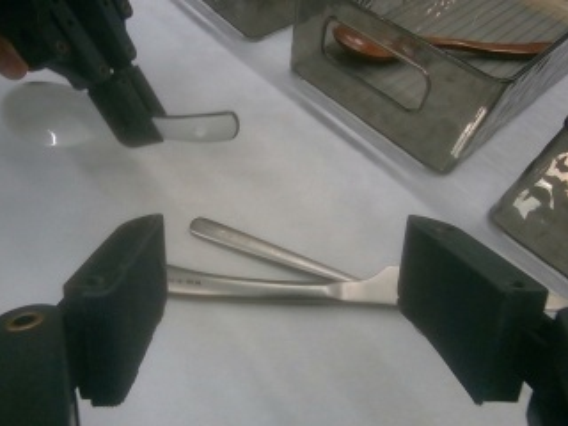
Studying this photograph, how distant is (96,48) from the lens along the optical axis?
191 mm

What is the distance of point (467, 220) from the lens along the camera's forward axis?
9.71 inches

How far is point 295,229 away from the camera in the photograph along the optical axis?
9.23 inches

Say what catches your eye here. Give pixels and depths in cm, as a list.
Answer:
- white ceramic spoon (73, 119): 26.5 cm

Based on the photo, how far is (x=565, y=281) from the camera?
0.745 feet

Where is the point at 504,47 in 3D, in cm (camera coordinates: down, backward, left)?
(-13.8, -33.6, -18.2)

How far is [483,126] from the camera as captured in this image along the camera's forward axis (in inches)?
9.17

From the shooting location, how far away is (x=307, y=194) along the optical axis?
0.249m

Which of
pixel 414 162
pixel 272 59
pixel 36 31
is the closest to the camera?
pixel 36 31

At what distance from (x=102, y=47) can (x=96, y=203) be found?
94 millimetres

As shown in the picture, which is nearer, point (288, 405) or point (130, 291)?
point (130, 291)

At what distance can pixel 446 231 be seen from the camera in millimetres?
92

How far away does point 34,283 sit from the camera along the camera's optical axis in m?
0.203

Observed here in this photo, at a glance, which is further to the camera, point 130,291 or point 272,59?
point 272,59

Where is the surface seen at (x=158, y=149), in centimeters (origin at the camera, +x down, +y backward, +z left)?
(-4.4, -26.2, 8.7)

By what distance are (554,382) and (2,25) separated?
207 millimetres

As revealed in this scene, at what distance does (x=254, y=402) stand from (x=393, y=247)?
4.56 inches

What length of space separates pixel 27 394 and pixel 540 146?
1.067ft
